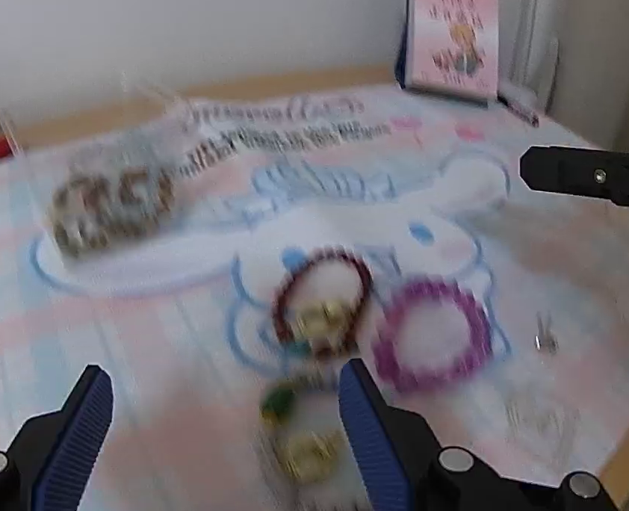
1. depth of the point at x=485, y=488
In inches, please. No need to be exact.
3
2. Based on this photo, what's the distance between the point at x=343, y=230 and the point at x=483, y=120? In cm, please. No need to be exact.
27
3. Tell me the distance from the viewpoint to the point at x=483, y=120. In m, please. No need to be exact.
0.45
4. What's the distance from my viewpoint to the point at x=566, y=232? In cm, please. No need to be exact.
31
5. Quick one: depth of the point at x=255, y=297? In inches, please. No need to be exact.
9
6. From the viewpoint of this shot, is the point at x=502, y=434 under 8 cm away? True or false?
false
